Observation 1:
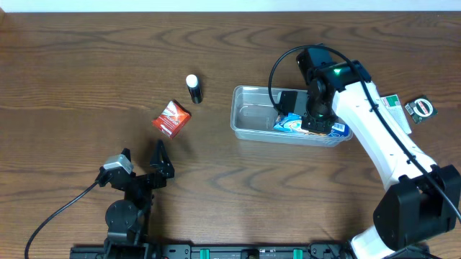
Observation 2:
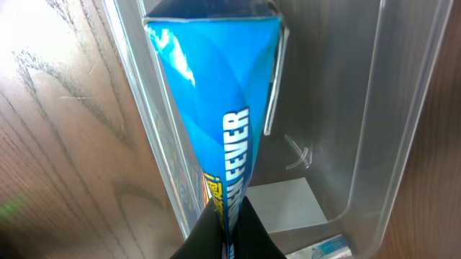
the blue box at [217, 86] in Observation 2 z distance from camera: 6 centimeters.
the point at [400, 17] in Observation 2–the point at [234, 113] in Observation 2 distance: 21 centimeters.
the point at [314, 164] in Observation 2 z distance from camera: 25 centimeters.
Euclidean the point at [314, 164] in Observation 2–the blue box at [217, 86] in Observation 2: 23 centimeters.
